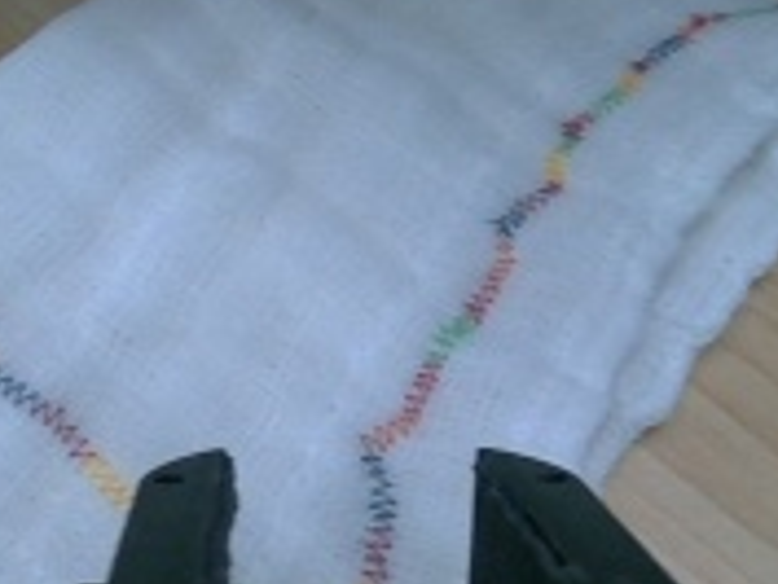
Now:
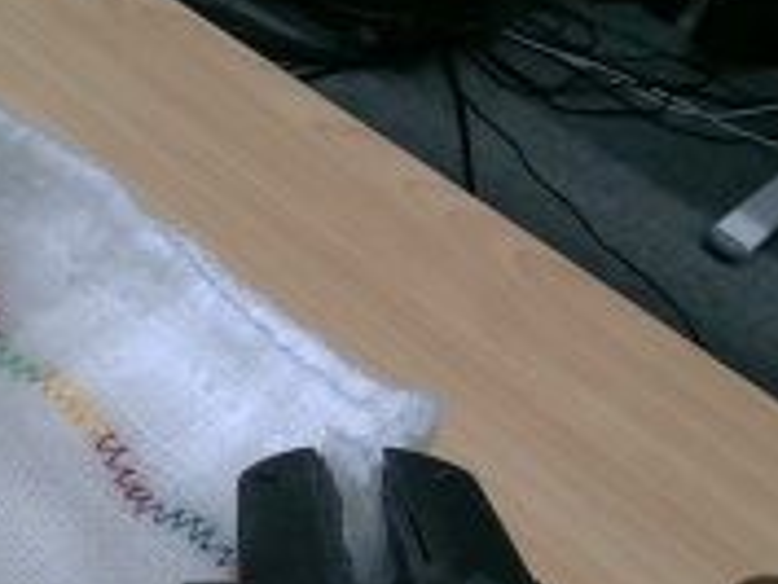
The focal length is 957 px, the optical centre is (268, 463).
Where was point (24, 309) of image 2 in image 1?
out of view
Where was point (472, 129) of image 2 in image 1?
out of view
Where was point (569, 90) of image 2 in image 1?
out of view
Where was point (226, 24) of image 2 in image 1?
out of view
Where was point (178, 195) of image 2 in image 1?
out of view
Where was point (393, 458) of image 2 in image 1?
on the gripper
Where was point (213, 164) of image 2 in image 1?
out of view
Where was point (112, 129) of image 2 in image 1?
out of view
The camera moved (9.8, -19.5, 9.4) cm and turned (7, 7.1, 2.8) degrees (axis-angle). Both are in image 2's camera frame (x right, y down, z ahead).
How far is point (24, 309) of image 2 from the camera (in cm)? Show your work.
Same point in image 1: out of view, so can't triangulate
Depth ≈ 12.4 cm
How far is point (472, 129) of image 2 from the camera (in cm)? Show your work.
Same point in image 1: out of view, so can't triangulate
Depth ≈ 152.0 cm
